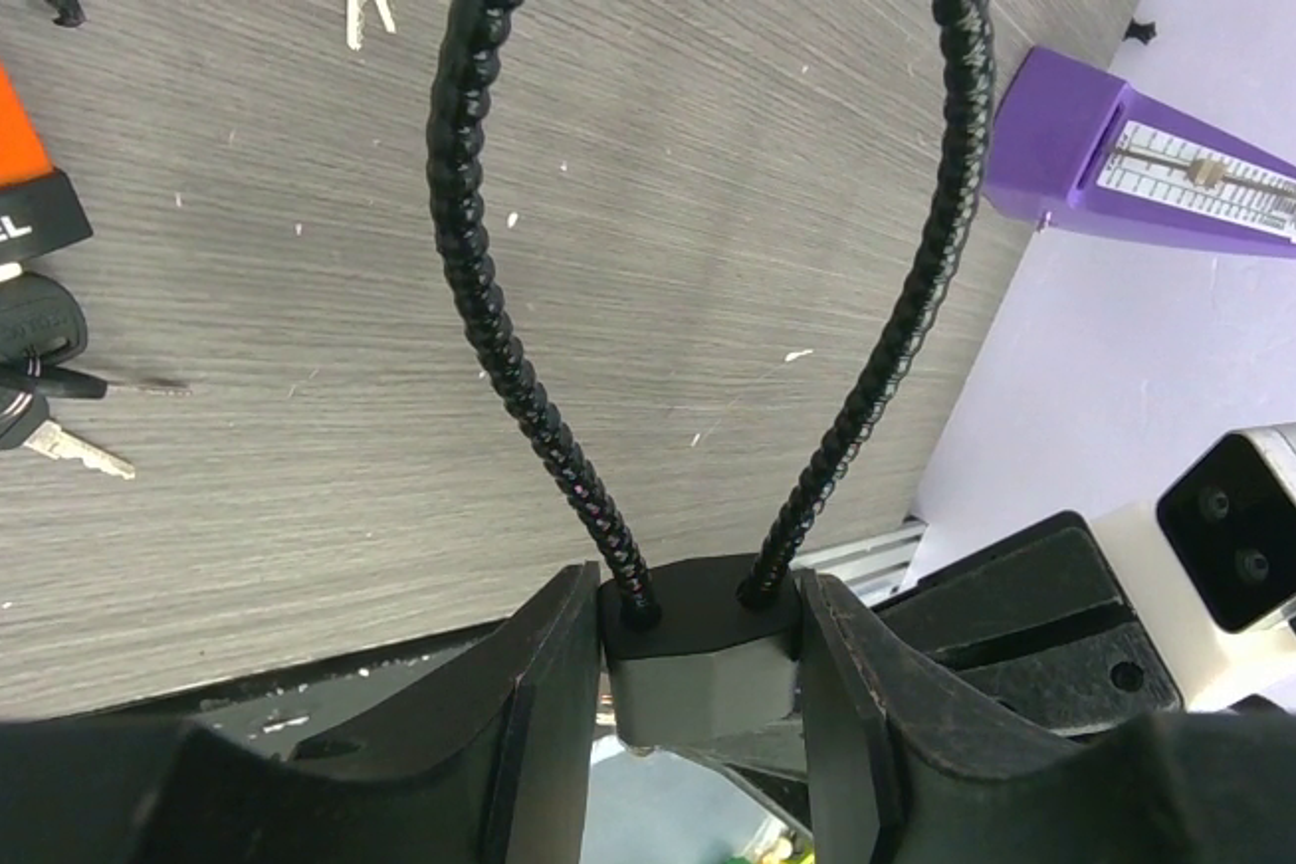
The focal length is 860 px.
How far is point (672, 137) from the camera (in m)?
0.364
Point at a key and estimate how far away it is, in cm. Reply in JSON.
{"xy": [24, 312], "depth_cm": 20.8}
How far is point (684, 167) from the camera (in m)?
0.377
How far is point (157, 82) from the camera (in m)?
0.221
